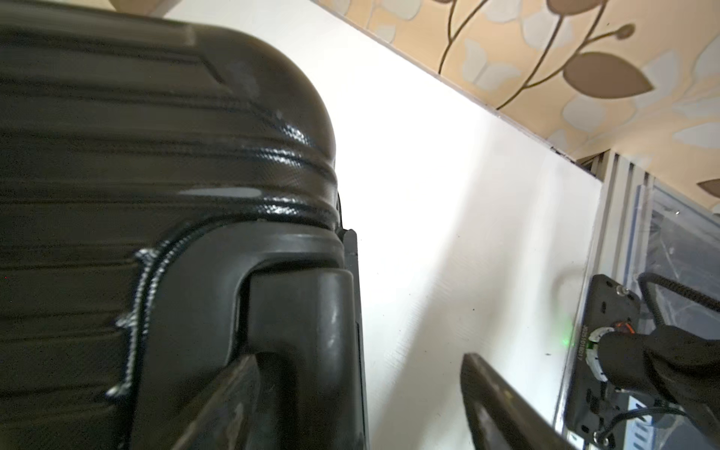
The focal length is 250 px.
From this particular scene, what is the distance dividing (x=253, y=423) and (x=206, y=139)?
0.10 m

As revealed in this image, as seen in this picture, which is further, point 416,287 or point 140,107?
point 416,287

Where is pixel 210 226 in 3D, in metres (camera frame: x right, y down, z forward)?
(-0.053, 0.001, 0.090)

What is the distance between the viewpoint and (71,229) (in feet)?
0.26

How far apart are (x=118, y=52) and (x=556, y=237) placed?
47.6 cm

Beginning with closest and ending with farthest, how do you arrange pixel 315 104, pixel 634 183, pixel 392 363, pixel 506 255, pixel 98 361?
1. pixel 98 361
2. pixel 315 104
3. pixel 392 363
4. pixel 506 255
5. pixel 634 183

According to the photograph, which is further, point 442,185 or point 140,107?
point 442,185

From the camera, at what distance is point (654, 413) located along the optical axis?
278 mm

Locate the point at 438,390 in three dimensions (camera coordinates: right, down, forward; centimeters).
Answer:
(9.3, 18.1, 29.1)

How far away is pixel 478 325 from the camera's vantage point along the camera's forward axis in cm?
31.7

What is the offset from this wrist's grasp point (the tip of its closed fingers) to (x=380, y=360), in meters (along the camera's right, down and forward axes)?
(0.025, 0.097, 0.193)

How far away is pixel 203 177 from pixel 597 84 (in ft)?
1.76

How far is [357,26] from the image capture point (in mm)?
418

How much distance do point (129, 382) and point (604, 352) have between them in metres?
0.45

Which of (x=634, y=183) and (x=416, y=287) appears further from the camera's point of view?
(x=634, y=183)

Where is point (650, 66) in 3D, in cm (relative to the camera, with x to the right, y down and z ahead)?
(39.3, -19.8, 33.7)

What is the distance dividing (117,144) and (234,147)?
0.04m

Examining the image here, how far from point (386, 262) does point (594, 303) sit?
29.4 cm

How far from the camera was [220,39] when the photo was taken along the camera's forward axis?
3.85 inches

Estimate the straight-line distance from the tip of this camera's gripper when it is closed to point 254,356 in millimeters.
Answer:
38

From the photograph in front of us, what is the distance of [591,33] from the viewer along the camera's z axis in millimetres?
340

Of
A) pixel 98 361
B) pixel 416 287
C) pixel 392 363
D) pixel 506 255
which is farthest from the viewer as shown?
pixel 506 255

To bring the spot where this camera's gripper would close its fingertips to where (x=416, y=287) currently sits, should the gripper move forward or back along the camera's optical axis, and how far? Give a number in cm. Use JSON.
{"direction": "forward", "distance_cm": 22.1}

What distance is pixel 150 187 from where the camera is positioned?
0.283ft

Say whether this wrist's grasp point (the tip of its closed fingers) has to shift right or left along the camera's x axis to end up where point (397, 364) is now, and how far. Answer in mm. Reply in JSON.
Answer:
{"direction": "right", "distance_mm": 45}

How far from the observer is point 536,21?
358 mm

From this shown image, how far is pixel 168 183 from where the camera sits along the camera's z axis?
88 millimetres
